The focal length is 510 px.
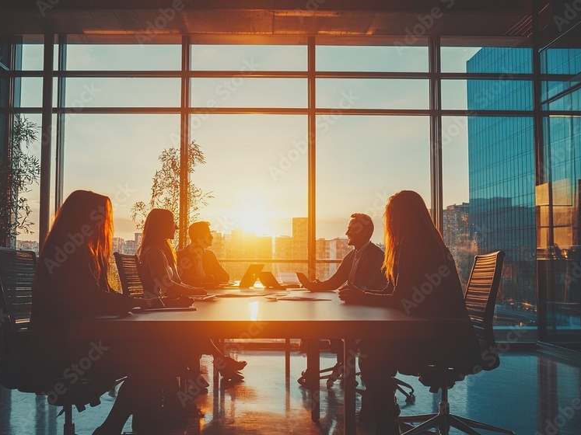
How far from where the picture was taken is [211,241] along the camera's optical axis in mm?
5346

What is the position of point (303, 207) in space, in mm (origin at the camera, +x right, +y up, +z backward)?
(179, 136, -7204)

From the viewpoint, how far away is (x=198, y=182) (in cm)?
710

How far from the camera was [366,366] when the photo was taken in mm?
2657

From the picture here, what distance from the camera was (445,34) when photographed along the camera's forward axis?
7.10 m

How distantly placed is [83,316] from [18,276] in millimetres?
755

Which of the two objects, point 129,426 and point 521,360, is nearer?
point 129,426

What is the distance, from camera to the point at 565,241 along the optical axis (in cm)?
607

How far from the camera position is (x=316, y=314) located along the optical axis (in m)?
2.17

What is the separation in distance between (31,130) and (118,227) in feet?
5.67

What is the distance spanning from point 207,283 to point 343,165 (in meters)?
3.05

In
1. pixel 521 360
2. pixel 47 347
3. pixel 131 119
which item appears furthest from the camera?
pixel 131 119

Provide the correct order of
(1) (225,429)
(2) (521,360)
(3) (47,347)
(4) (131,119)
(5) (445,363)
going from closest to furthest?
1. (3) (47,347)
2. (5) (445,363)
3. (1) (225,429)
4. (2) (521,360)
5. (4) (131,119)

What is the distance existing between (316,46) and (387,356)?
18.6 feet

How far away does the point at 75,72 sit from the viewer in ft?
22.9

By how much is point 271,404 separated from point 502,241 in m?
4.37

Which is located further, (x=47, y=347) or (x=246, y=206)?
(x=246, y=206)

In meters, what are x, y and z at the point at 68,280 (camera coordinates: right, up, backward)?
(-0.92, -0.26, -2.07)

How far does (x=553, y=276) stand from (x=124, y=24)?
6214 millimetres

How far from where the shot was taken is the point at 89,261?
7.23 ft

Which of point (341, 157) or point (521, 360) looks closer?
point (521, 360)

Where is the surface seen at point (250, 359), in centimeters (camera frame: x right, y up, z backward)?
(-47, -163, -588)

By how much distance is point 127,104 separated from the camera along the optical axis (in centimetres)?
709
